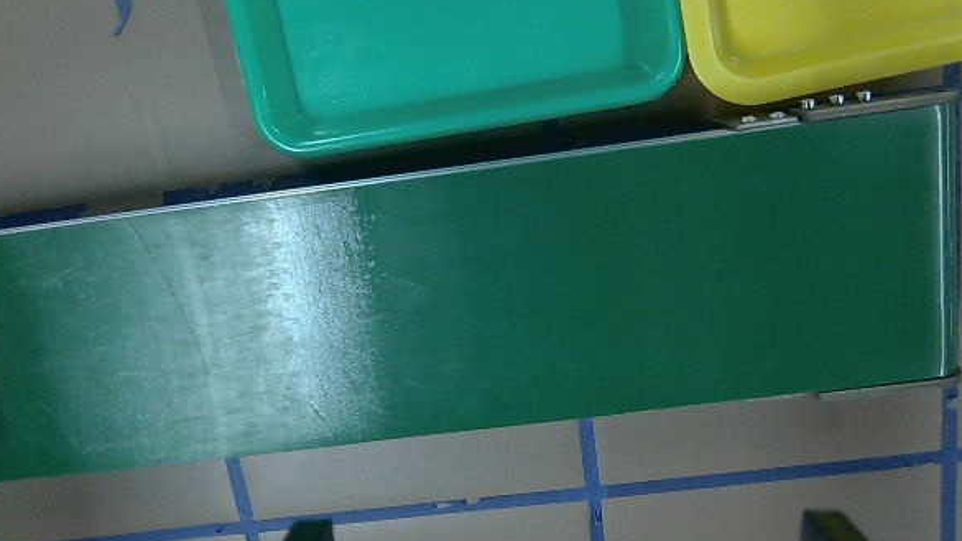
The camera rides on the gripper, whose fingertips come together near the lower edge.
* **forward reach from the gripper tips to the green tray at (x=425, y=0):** 31 cm
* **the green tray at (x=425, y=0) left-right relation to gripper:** Left
